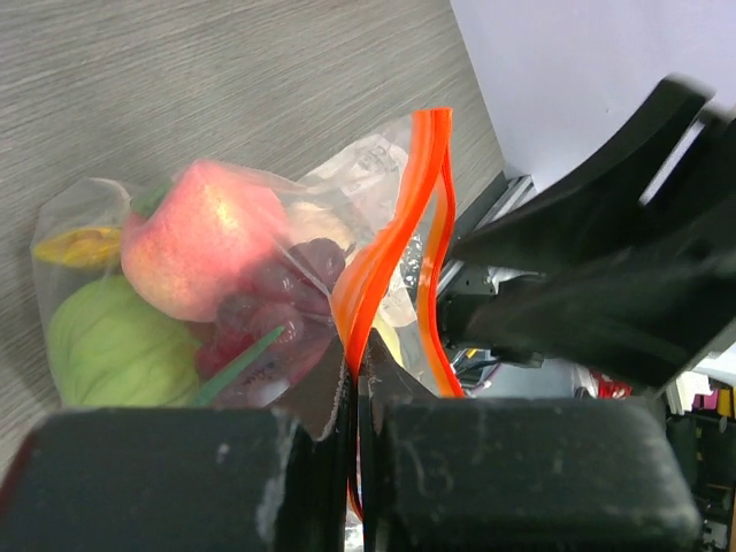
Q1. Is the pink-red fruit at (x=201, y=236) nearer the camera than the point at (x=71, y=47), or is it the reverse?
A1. the pink-red fruit at (x=201, y=236)

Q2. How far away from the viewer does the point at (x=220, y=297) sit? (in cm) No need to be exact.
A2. 19 cm

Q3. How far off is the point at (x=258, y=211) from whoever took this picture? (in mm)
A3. 199 mm

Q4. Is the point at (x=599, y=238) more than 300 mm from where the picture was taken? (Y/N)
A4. N

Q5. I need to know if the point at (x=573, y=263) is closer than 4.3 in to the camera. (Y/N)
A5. N

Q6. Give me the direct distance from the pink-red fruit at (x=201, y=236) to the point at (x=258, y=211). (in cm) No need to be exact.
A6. 3 cm

